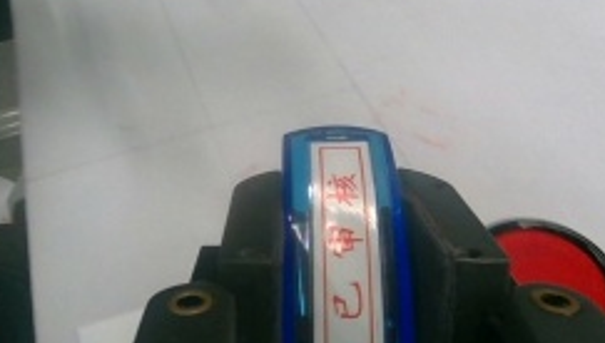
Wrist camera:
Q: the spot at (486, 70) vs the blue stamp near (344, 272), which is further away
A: The spot at (486, 70).
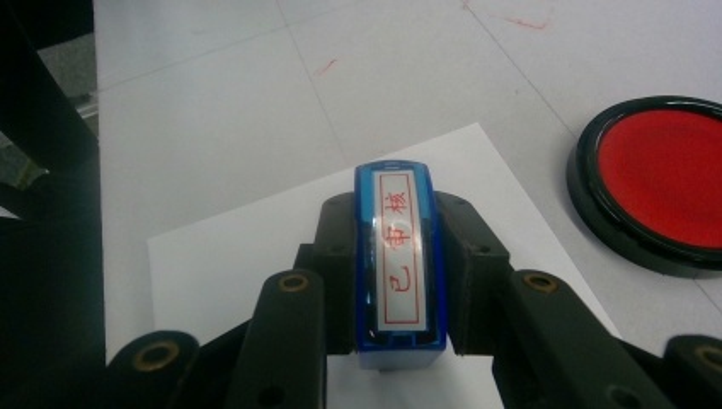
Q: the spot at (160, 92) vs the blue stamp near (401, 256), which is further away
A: The spot at (160, 92).
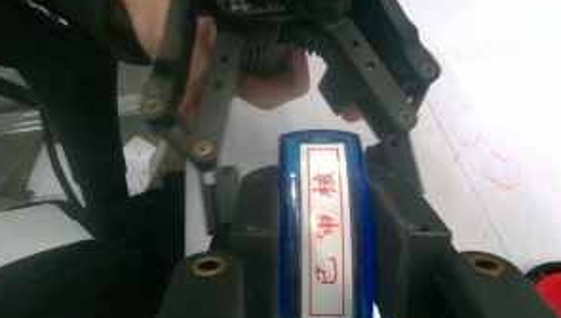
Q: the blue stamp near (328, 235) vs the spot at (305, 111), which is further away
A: The spot at (305, 111).
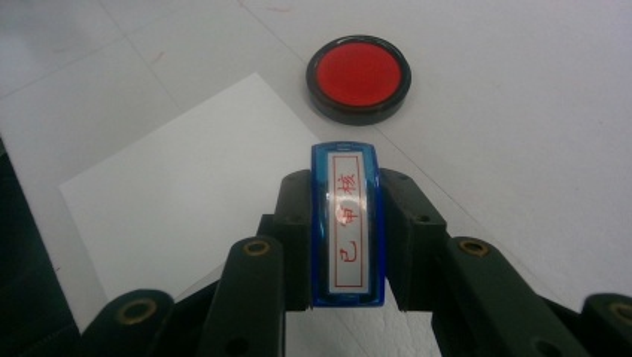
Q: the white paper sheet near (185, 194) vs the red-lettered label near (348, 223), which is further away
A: The white paper sheet.
